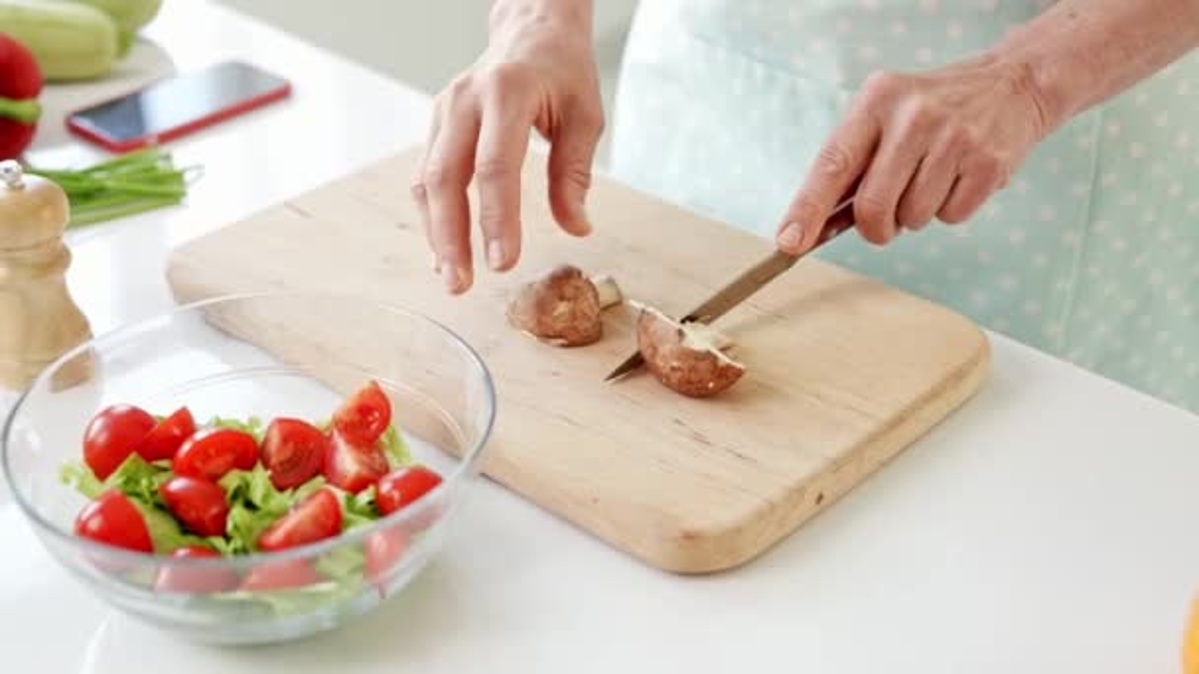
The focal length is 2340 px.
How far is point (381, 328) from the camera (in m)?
1.151
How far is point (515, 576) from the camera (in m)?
1.064
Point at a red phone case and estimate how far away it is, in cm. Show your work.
Position in the image: (176, 129)
Edge pixels: (75, 134), (290, 93)
Apparent size = √((290 - 75)² + (134 - 93)²) = 219 px
Actual size ≈ 13.5 cm
Depth = focal length × actual size / apparent size = 2340 × 13.5 / 219 = 144.2 cm
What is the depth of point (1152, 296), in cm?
138.0
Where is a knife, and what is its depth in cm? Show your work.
Position in the image: (746, 284)
Edge pixels: (606, 381), (852, 202)
Apparent size = √((852 - 606)² + (381 - 202)²) = 304 px
Actual size ≈ 15.4 cm
Depth = focal length × actual size / apparent size = 2340 × 15.4 / 304 = 118.5 cm
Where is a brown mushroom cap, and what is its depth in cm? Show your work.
Position in the image: (685, 355)
Edge pixels: (637, 324), (728, 387)
Apparent size = √((728 - 637)² + (387 - 324)²) = 111 px
Actual size ≈ 5.3 cm
Depth = focal length × actual size / apparent size = 2340 × 5.3 / 111 = 111.7 cm
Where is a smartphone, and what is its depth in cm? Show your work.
Position in the image: (178, 105)
Edge pixels: (73, 133), (286, 81)
Apparent size = √((286 - 73)² + (133 - 81)²) = 219 px
Actual size ≈ 13.4 cm
Depth = focal length × actual size / apparent size = 2340 × 13.4 / 219 = 143.2 cm
